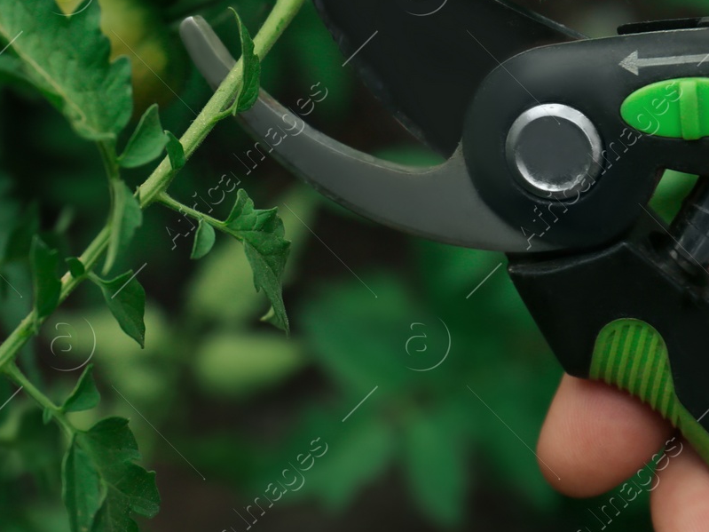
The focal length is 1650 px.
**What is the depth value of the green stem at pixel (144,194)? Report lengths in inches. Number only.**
11.2

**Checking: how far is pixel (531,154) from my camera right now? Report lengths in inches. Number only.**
12.5

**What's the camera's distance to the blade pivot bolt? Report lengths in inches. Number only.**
12.5

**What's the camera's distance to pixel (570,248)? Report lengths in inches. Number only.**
12.9

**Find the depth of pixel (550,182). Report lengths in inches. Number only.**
12.6

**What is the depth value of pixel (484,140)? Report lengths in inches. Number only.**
12.7

